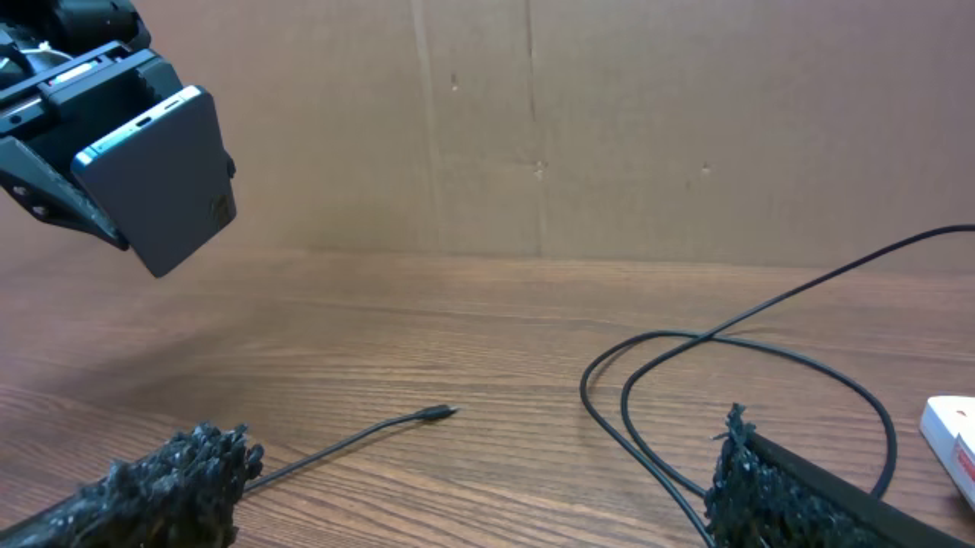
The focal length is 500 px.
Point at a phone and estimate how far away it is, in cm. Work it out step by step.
Location: (154, 172)
Edge pixels: (112, 221), (220, 134)
Apparent size = √((220 - 112)² + (221 - 134)²) = 139 px
Real size ≈ 7.6 cm
Distance = focal length · real size / apparent size = 500 · 7.6 / 139 = 27.3 cm
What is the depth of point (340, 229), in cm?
75.9
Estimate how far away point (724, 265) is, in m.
0.580
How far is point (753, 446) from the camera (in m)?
0.085
